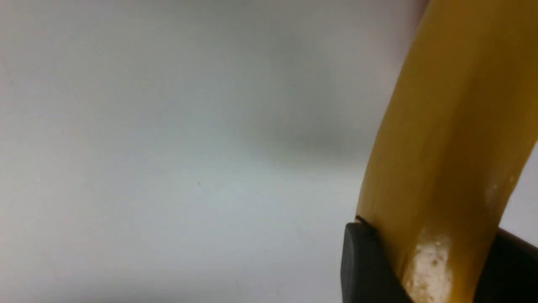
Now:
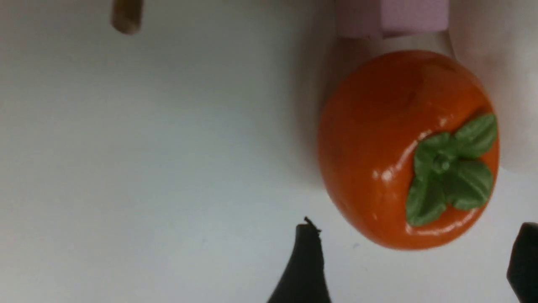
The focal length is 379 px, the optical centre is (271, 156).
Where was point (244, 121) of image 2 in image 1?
out of view
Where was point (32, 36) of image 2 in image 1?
out of view
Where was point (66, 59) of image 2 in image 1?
out of view
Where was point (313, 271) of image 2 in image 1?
on the gripper
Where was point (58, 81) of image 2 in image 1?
out of view
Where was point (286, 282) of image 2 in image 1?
on the gripper
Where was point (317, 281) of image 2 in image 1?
on the gripper
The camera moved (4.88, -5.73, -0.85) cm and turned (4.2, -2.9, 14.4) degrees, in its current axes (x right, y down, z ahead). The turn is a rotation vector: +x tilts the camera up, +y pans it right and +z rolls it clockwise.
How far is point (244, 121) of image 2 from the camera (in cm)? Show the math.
Same point in image 1: out of view, so can't triangulate
Depth ≈ 18.2 cm
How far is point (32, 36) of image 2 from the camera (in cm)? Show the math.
Same point in image 1: out of view, so can't triangulate
Depth ≈ 14.2 cm
